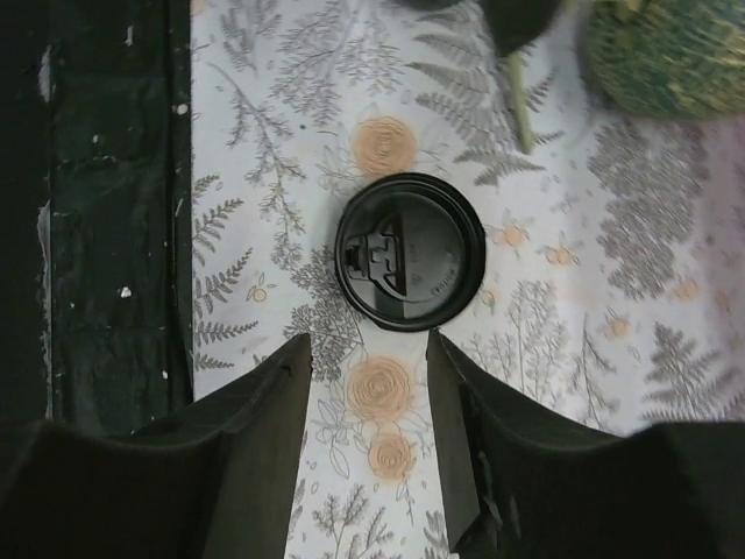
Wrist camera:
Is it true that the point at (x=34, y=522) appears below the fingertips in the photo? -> Yes.
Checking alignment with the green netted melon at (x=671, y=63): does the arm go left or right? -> That's right.
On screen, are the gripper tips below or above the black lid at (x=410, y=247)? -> In the shot, the gripper tips are below the black lid at (x=410, y=247).
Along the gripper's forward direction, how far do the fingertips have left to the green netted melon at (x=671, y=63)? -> 142 millimetres forward.
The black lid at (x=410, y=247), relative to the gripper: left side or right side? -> right
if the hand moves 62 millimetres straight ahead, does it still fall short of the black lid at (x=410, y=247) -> yes
